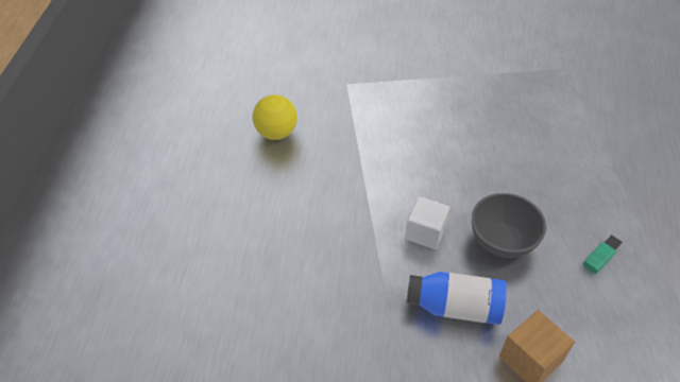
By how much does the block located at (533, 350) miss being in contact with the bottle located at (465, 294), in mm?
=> 19
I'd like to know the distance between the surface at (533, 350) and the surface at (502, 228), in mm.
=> 178
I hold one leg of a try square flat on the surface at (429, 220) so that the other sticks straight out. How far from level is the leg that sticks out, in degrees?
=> 89
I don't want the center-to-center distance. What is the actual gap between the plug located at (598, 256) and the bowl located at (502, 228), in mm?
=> 54
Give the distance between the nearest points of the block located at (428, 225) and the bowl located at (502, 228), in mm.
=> 25
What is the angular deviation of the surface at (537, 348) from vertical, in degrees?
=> 90
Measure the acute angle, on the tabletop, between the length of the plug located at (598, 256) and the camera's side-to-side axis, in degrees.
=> 45
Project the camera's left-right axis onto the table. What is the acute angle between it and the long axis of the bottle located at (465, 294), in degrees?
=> 9
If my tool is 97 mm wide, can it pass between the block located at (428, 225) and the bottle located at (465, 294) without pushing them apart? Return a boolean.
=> False
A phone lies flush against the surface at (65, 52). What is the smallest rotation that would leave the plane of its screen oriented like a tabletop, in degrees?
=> 90
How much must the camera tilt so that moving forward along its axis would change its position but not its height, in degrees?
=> 51
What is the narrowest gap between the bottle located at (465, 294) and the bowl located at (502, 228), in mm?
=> 35
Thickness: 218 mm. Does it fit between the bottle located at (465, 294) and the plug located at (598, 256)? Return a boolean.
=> False
